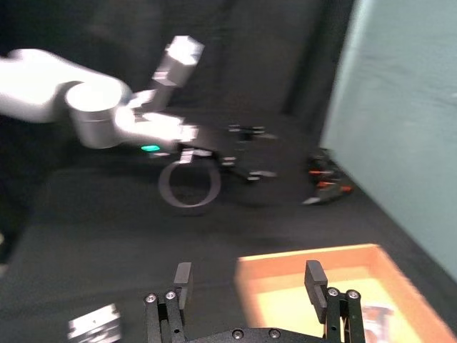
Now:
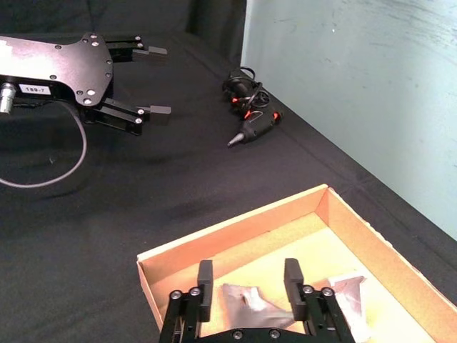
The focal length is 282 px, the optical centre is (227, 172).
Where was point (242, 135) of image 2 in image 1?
[318, 199]
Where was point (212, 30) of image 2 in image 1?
[303, 112]
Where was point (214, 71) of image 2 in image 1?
[301, 147]
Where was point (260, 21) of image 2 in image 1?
[346, 107]
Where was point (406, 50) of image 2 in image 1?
out of view
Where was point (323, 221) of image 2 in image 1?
[370, 273]
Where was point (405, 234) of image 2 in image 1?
[445, 301]
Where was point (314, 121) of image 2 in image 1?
[387, 198]
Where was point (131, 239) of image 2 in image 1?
[233, 251]
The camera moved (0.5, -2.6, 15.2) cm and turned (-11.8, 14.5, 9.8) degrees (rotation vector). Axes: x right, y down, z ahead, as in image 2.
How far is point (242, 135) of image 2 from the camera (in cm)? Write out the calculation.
Same point in image 1: (318, 199)
Lens distortion: small
Corrected for the turn = (318, 199) rotated by (11.8, -14.5, -9.8) degrees = (242, 131)
Parallax in y = 131 - 135 = -4 px, too small to triangulate
Depth by eye ≈ 38.8 cm
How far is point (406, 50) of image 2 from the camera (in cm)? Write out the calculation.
Same point in image 1: out of view, so can't triangulate
Depth by eye ≈ 56.2 cm
